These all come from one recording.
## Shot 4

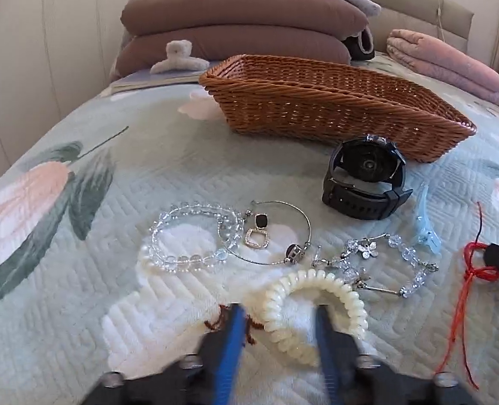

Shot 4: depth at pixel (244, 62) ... 0.349m
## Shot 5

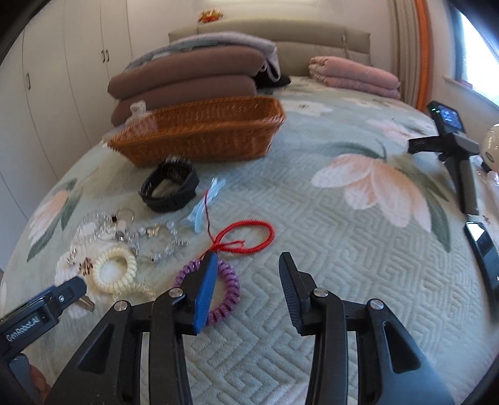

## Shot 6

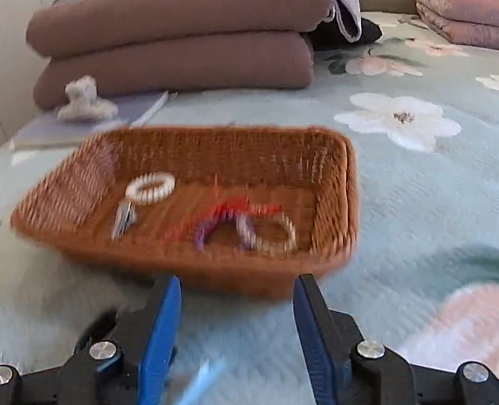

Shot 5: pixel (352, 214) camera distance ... 0.182m
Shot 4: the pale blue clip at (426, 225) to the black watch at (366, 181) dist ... 0.066m
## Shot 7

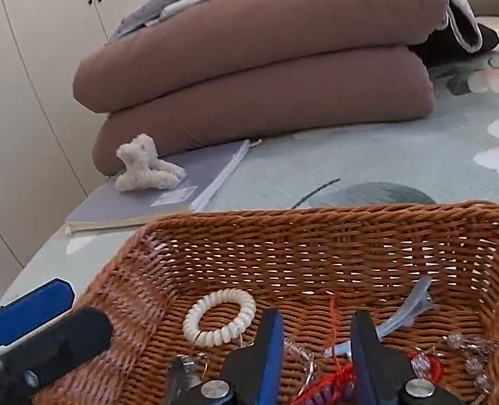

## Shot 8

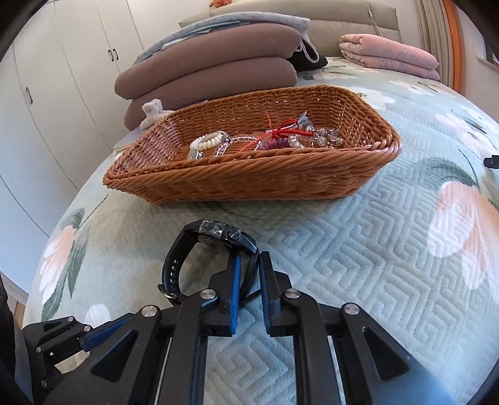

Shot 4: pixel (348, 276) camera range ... 0.141m
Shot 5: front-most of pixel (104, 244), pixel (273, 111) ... pixel (104, 244)
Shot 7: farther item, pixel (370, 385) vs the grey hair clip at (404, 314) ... the grey hair clip at (404, 314)
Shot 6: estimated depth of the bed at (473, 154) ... 0.407m
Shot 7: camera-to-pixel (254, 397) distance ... 0.075m
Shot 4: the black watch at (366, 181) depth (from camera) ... 0.211m
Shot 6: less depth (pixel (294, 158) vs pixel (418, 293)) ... pixel (418, 293)
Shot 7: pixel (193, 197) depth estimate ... 0.428m
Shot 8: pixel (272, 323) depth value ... 0.064m
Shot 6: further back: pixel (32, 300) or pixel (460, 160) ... pixel (460, 160)
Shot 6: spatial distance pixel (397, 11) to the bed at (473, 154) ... 1.300m
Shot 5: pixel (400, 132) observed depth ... 0.375m
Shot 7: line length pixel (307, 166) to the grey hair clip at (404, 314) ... 0.272m
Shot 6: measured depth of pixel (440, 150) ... 0.419m
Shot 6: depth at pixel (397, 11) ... 1.362m
